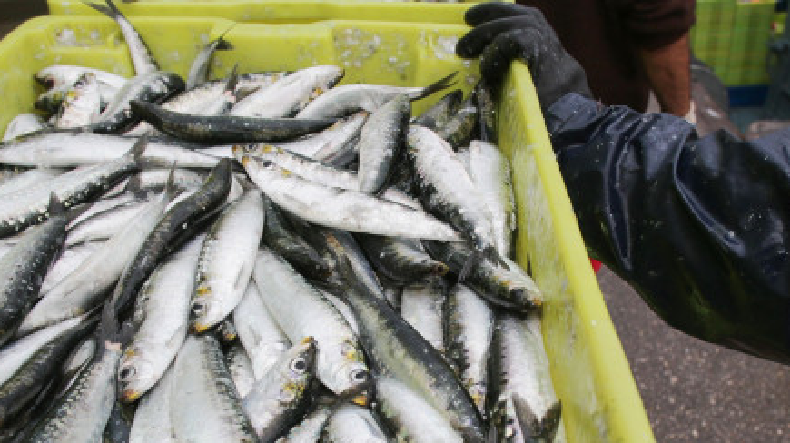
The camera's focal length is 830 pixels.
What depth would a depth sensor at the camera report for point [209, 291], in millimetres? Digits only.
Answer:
671
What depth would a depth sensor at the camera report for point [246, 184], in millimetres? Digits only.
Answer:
771
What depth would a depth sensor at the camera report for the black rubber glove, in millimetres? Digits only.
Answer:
796
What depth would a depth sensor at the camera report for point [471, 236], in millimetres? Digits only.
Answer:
698
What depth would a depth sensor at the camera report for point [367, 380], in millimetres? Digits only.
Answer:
626
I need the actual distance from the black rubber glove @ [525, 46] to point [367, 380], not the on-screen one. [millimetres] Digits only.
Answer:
381
